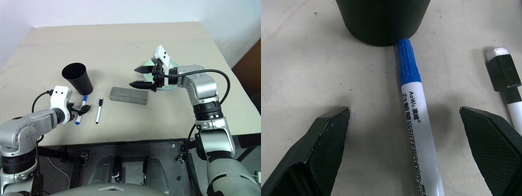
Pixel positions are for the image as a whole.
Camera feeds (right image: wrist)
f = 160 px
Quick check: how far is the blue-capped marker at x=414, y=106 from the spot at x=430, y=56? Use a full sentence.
The Euclidean distance from the blue-capped marker at x=414, y=106 to the spot at x=430, y=56 measures 1.8in.

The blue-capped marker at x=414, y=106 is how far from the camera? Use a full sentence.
From the viewpoint of this photo, the blue-capped marker at x=414, y=106 is 3.7in away.

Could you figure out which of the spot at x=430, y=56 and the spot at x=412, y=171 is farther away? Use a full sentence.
Out of the spot at x=430, y=56 and the spot at x=412, y=171, the one further from the camera is the spot at x=430, y=56.

